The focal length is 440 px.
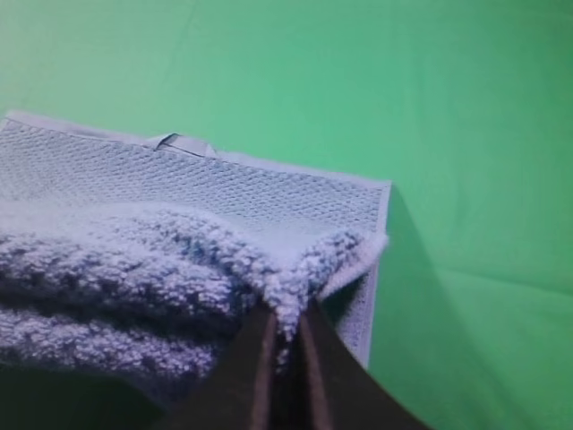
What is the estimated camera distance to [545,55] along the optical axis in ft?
1.529

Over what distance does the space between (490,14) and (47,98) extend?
0.492m

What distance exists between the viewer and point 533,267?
0.373 m

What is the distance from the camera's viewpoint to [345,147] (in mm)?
432

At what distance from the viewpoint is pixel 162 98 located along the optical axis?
469 millimetres

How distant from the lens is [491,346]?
0.349 m

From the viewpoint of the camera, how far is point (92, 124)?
0.459 m

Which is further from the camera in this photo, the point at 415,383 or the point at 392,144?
the point at 392,144

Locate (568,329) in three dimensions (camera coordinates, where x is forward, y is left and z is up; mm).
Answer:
(351, -222, -99)

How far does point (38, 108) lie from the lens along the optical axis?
472 millimetres

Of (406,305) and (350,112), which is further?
(350,112)

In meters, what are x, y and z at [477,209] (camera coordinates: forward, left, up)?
(0.398, -0.171, -0.005)

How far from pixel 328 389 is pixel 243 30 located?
48.8 cm

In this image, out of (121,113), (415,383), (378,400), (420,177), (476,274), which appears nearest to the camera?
(378,400)

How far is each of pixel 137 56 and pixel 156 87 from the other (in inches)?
2.02

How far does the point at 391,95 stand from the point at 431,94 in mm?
40

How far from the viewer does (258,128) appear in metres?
0.447

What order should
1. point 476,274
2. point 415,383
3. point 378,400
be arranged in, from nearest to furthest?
point 378,400
point 415,383
point 476,274

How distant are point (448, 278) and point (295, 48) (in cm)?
28.9

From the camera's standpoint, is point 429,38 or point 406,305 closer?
point 406,305

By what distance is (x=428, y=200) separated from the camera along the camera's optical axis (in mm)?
404

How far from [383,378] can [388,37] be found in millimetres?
352

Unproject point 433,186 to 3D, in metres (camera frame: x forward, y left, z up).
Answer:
(0.409, -0.136, 0.016)
